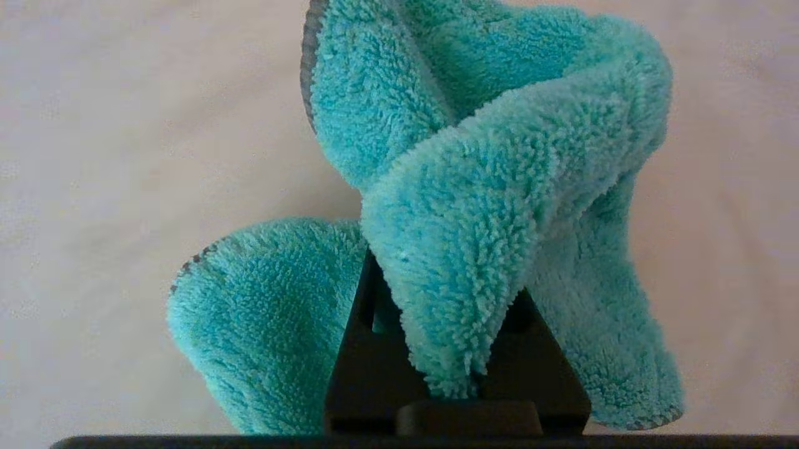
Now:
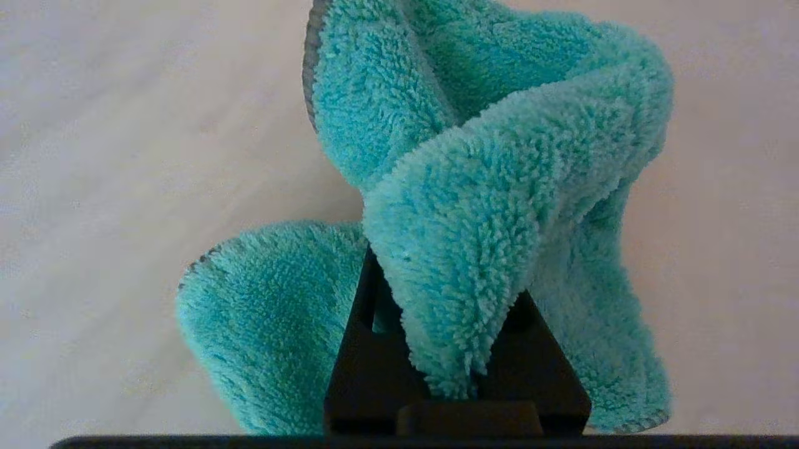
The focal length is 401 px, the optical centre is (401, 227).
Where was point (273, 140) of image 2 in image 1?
hidden
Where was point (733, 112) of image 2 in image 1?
out of view
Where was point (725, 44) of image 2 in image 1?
out of view
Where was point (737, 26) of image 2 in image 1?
out of view
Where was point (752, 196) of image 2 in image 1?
out of view
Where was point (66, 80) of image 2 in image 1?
hidden
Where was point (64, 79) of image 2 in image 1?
hidden
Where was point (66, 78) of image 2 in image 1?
hidden
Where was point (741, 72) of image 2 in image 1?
out of view
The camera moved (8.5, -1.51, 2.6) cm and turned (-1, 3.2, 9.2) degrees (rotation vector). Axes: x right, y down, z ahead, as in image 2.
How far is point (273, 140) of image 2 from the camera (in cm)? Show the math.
Match in image 1: hidden, so can't triangulate
Estimated depth: about 15.8 cm
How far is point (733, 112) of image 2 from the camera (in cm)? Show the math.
Match in image 1: out of view, so can't triangulate
Estimated depth: about 18.7 cm
